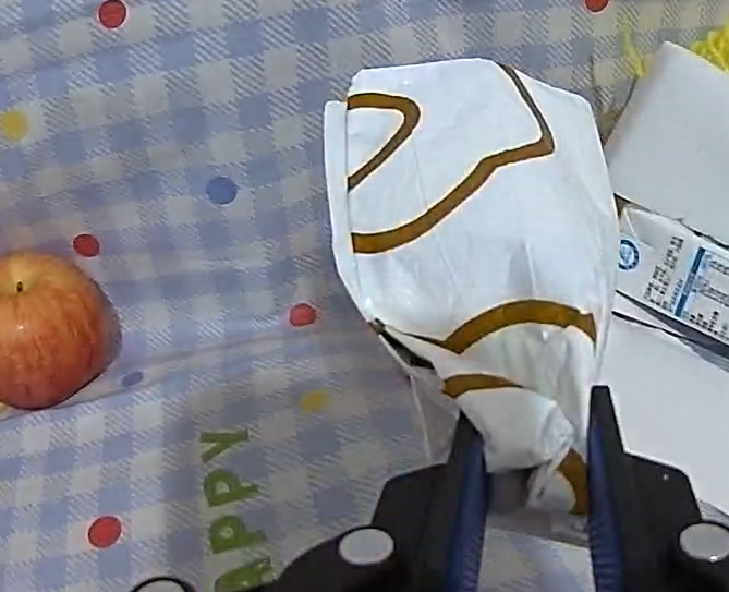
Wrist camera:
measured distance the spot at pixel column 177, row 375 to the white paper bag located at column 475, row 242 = 22.0 centimeters
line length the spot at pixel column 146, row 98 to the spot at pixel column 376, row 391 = 16.2 centimeters
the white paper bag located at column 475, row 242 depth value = 12.7 centimeters
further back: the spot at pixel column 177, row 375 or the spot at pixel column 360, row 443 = the spot at pixel column 177, row 375
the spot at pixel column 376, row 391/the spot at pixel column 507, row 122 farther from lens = the spot at pixel column 376, row 391
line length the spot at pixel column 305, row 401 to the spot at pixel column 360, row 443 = 3.6 centimeters
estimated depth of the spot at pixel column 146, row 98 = 28.1 centimeters
